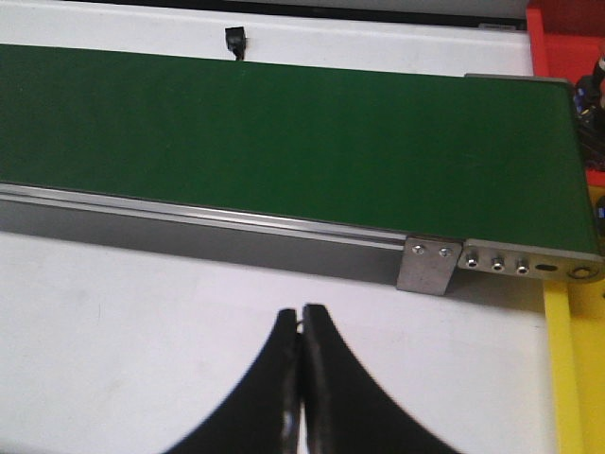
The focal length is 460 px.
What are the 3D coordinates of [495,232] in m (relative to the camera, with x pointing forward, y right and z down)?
(0.280, 0.117, 0.010)

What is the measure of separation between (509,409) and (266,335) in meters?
0.160

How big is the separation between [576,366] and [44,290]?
0.376 m

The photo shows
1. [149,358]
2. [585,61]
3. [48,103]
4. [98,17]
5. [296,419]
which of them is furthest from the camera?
[98,17]

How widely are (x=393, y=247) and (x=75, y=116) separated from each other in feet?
0.860

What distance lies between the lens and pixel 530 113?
1.094 ft

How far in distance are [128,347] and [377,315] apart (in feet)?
0.578

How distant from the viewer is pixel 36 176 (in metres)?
0.330

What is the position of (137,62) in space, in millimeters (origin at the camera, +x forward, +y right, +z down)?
(397, -137, -130)

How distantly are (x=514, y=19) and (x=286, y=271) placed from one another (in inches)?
14.90

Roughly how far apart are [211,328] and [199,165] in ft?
0.380

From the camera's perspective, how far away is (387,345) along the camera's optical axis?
31.6 centimetres

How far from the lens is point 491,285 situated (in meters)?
0.335

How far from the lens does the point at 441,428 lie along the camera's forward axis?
0.285 m

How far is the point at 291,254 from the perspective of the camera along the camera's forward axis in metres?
0.343

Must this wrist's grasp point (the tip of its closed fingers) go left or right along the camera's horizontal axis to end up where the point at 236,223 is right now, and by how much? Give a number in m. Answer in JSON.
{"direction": "left", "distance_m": 0.044}

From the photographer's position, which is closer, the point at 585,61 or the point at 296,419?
the point at 296,419

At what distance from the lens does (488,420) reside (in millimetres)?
286

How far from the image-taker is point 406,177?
0.308 m

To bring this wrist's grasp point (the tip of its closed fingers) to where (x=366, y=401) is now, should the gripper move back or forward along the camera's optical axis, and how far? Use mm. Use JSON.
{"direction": "back", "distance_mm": 43}

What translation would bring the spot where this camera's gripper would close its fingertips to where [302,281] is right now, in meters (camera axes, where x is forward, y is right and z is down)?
(0.230, 0.000, 0.017)

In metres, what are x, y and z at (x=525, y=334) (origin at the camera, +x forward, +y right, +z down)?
(0.314, 0.151, 0.079)

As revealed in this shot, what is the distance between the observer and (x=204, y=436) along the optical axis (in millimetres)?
64

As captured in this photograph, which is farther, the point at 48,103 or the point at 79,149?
the point at 48,103

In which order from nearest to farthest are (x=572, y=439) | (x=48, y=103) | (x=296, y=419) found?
(x=296, y=419)
(x=572, y=439)
(x=48, y=103)

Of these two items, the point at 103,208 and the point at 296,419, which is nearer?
the point at 296,419

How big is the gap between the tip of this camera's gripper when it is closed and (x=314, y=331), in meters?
0.020
